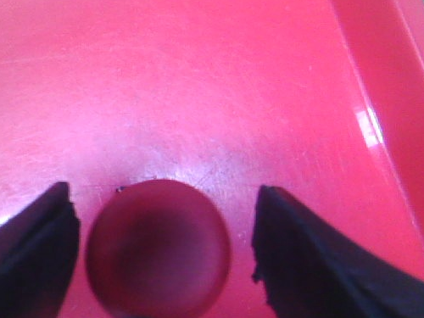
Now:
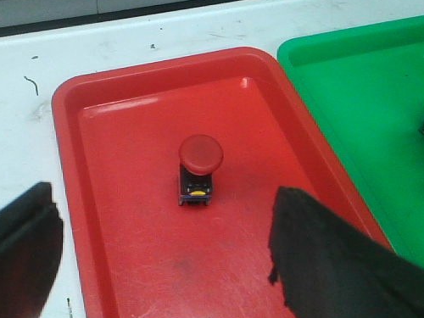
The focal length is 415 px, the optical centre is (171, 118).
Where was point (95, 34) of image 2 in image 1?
out of view
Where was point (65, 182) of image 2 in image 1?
out of view
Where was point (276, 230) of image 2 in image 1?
on the gripper
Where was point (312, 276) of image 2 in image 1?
on the gripper
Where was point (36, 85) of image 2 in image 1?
out of view
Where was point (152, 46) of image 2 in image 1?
out of view
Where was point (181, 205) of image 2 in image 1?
hidden
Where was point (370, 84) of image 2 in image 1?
out of view
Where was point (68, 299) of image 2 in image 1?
out of view
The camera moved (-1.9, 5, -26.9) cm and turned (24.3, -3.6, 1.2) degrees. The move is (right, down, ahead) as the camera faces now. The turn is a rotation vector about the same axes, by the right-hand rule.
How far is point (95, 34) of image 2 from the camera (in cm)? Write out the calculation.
Match in image 1: out of view, so can't triangulate
Estimated depth ≈ 54.9 cm
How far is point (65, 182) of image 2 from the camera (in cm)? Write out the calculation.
Match in image 1: out of view, so can't triangulate
Estimated depth ≈ 38.9 cm
